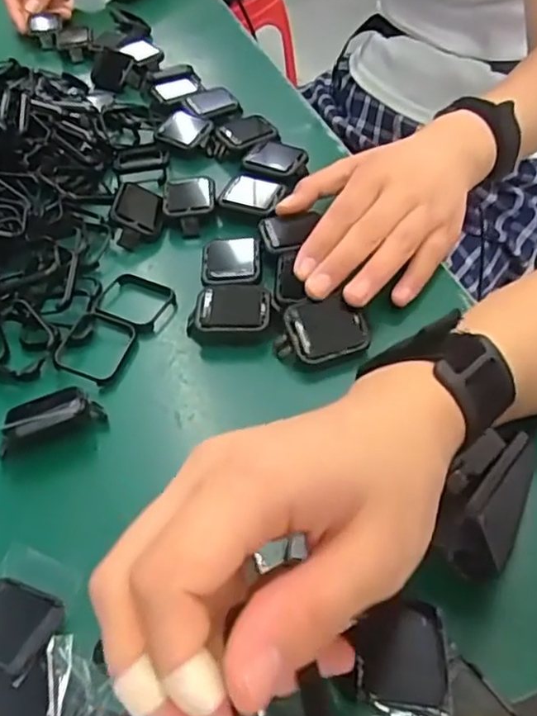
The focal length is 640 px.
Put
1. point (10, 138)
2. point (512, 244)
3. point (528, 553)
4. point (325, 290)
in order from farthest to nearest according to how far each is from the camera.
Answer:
point (512, 244) > point (10, 138) > point (325, 290) > point (528, 553)

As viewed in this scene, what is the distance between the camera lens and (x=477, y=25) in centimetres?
66.2

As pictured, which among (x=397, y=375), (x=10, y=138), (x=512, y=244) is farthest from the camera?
(x=512, y=244)

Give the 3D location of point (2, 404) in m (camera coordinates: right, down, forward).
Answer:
(-0.147, 0.025, 0.349)

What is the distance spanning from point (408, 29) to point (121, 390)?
0.604 m

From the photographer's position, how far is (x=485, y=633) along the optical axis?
0.267 m

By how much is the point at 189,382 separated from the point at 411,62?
0.545 meters

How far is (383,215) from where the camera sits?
0.372 meters

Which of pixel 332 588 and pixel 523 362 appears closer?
pixel 332 588

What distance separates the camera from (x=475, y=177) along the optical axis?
1.422ft

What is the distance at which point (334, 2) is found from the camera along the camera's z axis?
253.5cm

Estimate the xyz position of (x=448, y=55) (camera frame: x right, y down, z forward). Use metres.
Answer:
(0.197, -0.333, 0.693)

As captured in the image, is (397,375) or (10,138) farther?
(10,138)

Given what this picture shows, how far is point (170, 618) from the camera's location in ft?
0.534

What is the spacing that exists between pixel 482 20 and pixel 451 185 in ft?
1.200

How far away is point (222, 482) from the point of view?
0.558 ft

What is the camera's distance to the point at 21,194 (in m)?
0.426

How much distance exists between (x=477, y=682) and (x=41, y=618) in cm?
17.2

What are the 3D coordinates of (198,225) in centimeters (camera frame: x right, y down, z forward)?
(-4.8, -9.1, 43.2)

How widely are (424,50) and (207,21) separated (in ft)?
0.808

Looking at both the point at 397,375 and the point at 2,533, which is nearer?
the point at 397,375

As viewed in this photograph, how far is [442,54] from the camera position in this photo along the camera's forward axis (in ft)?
2.285

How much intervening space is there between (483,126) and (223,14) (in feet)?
1.294
